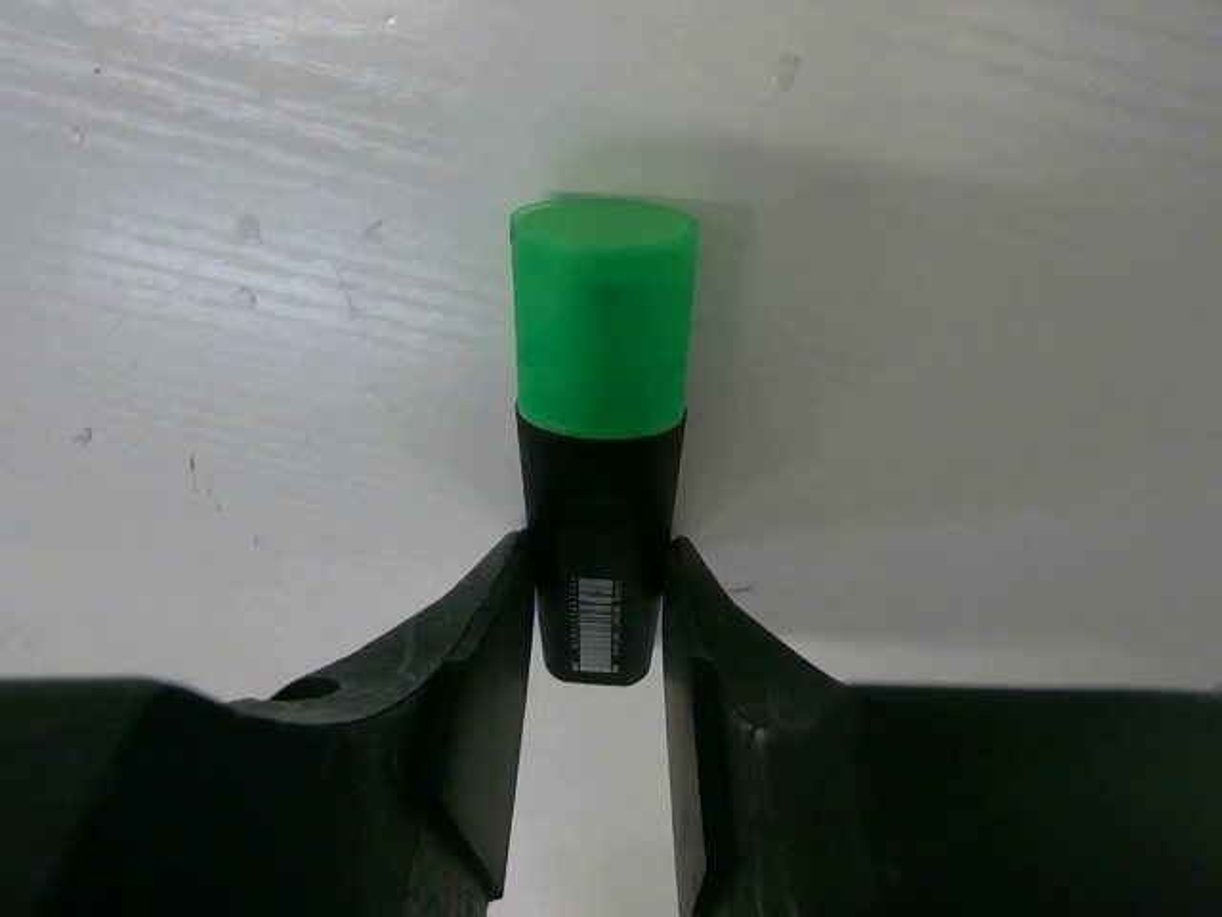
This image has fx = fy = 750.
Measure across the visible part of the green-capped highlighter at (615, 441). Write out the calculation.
Actual span ≈ 2.6 cm
Edge pixels: (520, 441), (680, 441)
Span in the image = 680 - 520 = 160 px
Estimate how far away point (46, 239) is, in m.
0.11
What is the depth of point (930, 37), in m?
0.09
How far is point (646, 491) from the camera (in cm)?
12.3
